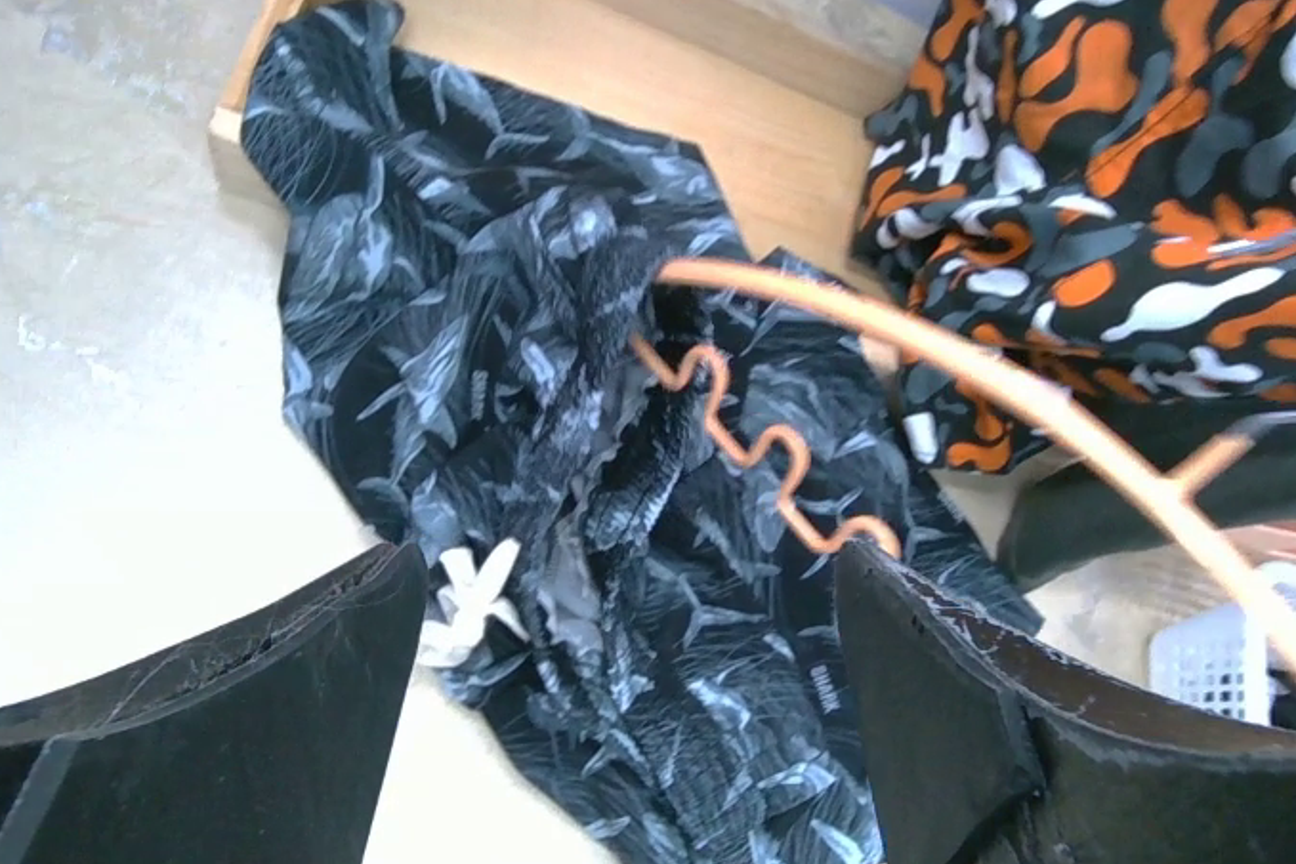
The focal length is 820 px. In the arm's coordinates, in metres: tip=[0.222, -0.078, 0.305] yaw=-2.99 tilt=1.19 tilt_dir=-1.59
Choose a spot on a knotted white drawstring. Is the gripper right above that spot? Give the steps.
Knotted white drawstring: at (470, 597)
Where the gripper would land: (424, 650)
Offset right in the image ≈ 0.011 m
Offset up in the image ≈ 0.020 m
Image right, in the arm's axes = (cos(yaw), sin(yaw)) = (cos(-2.99), sin(-2.99)) = (-0.989, -0.151)
Image up, in the arm's axes = (-sin(yaw), cos(yaw)) = (0.151, -0.989)
Move = offset right · image right + offset up · image up = 0.011 · (-0.989, -0.151) + 0.020 · (0.151, -0.989) = (-0.008, -0.021) m
New position = tip + move = (0.222, -0.078) + (-0.008, -0.021) = (0.214, -0.099) m
Distance to move = √((-0.008)² + (-0.021)²) = 0.022 m
Lined up (within 0.02 m)? 0.022 ≥ 0.02, so no
